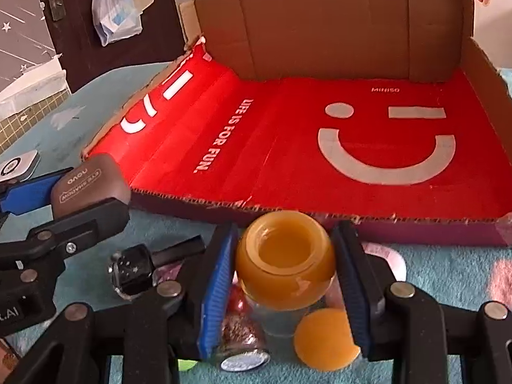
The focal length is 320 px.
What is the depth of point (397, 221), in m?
0.174
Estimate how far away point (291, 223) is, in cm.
10.6
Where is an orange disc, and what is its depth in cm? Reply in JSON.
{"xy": [325, 346], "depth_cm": 14.5}
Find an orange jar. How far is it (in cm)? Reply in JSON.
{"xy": [284, 253], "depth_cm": 10.4}
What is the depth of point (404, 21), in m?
0.345
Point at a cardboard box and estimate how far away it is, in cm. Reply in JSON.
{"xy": [330, 99], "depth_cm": 37.8}
